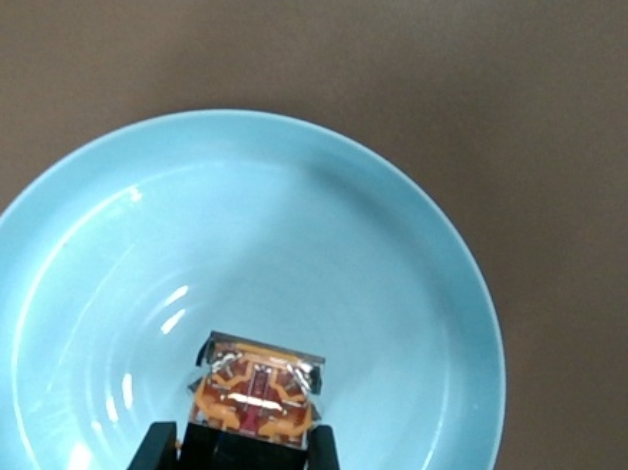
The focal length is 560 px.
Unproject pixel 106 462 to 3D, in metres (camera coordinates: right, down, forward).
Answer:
(-0.073, 0.080, 0.186)

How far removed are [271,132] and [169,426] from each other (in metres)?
0.098

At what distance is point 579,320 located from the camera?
0.695 feet

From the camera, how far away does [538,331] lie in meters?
0.210

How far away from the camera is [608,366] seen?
21.3 centimetres

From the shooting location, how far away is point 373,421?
0.197m

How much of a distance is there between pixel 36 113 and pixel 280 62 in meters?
0.088

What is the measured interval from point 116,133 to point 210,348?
7.9 centimetres

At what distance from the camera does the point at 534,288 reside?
210 mm

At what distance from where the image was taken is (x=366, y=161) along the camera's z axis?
186mm

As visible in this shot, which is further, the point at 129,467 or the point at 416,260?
the point at 416,260

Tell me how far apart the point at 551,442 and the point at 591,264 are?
0.224 ft

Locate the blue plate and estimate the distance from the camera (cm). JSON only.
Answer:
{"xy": [83, 301], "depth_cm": 18.5}

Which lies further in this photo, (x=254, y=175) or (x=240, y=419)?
(x=254, y=175)

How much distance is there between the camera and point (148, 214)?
186mm

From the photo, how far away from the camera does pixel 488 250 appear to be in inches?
8.19

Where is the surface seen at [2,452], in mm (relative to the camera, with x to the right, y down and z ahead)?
(-107, 74, 178)
